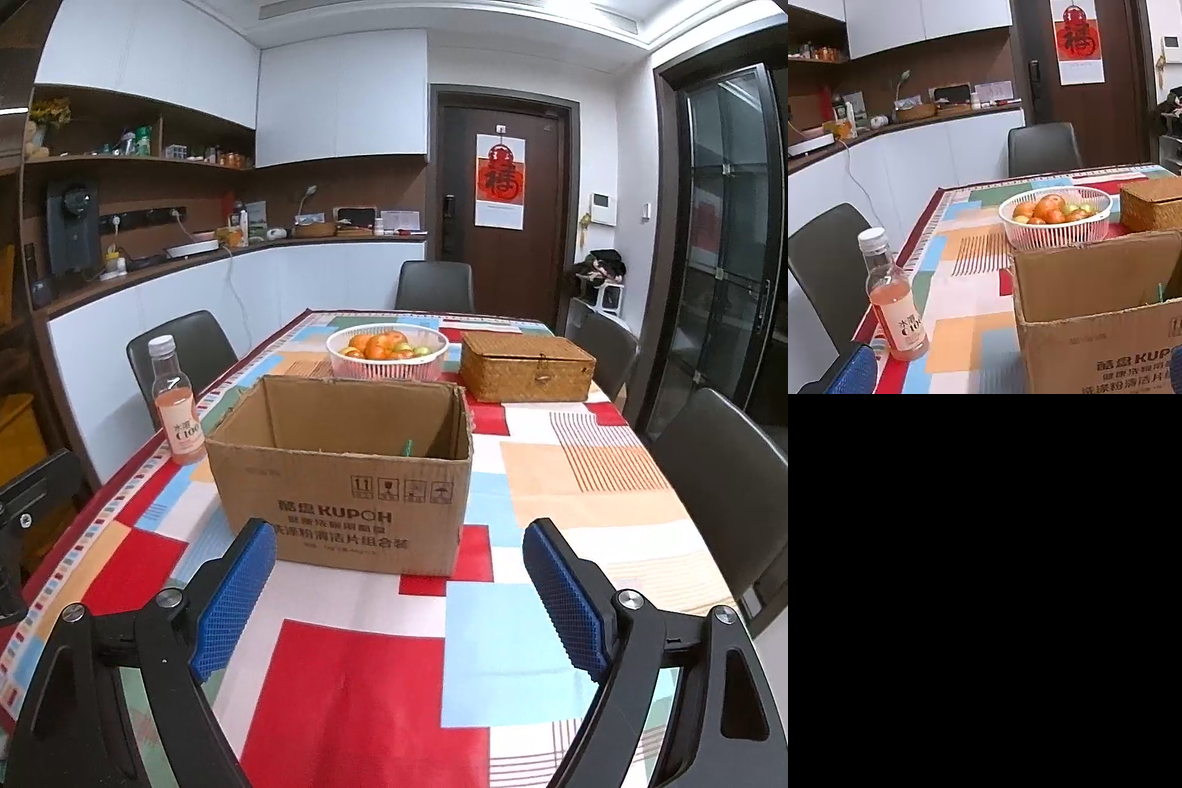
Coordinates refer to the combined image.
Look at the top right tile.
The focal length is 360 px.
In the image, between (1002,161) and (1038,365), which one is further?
(1002,161)

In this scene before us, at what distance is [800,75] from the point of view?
76.22 inches

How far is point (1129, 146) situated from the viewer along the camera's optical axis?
101.39 inches

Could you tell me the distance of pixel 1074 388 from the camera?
298 millimetres

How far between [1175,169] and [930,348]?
2.203 meters

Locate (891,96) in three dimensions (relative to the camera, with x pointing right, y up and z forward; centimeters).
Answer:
(-65.8, 70.9, 235.6)

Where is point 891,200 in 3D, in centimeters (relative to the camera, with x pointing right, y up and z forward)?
(-58.3, -1.5, 217.4)

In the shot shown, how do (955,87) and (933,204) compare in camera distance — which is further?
(955,87)

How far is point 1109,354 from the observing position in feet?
0.933

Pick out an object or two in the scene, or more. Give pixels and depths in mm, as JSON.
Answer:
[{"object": "open cardboard box", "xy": [1121, 331], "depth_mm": 276}, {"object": "closed wicker box", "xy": [1178, 202], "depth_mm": 658}]

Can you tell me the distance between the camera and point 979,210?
1066 mm

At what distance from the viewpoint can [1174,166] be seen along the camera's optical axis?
2185 millimetres

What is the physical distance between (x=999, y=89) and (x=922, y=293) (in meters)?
1.874

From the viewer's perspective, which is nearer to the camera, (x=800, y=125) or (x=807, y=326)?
(x=807, y=326)

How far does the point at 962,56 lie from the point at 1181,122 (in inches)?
59.53

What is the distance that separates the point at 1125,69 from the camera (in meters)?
2.403

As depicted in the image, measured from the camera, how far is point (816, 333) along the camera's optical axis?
1130 millimetres

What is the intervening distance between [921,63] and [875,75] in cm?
33.7
